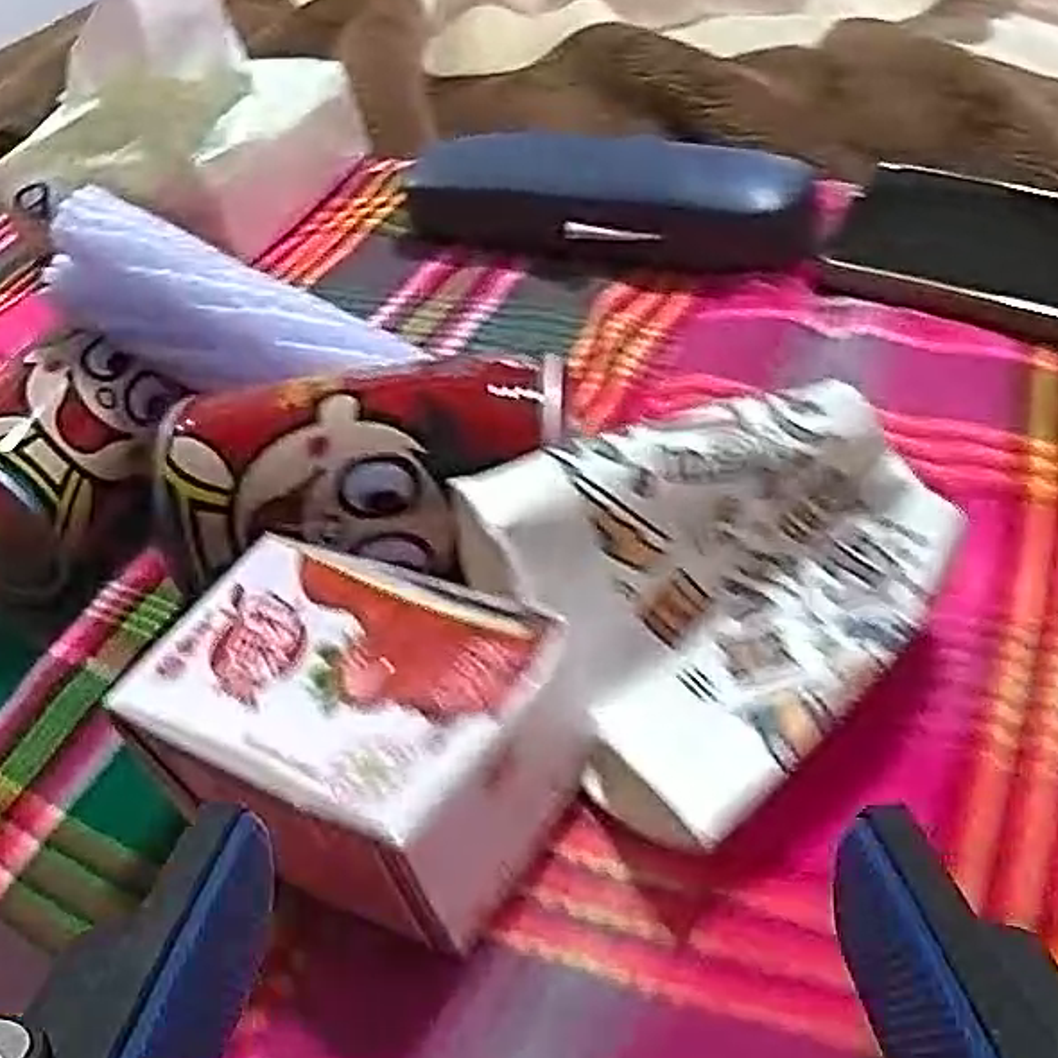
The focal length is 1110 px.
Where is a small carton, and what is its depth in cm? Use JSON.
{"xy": [404, 727], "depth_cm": 17.2}
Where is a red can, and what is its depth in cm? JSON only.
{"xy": [334, 459], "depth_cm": 21.2}
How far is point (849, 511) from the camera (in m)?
0.210
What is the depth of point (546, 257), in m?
0.357
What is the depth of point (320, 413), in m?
0.217
